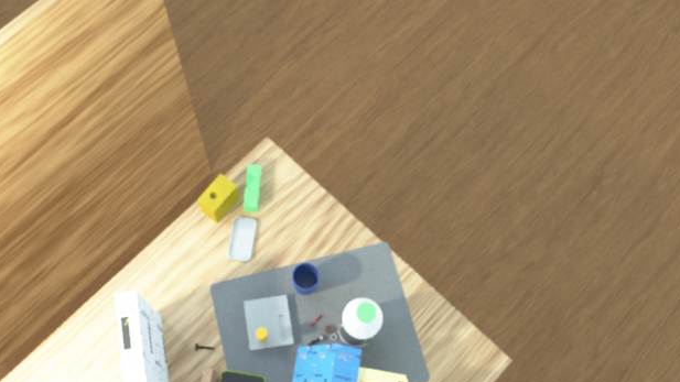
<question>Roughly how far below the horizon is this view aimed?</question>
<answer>70°.</answer>
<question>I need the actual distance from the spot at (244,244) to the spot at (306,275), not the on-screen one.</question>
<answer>0.123 m.</answer>
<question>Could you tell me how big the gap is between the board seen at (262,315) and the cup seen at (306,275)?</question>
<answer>0.017 m.</answer>
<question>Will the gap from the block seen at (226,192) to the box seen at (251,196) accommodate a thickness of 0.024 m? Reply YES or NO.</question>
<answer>NO.</answer>
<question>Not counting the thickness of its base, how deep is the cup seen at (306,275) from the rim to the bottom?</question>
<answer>0.057 m.</answer>
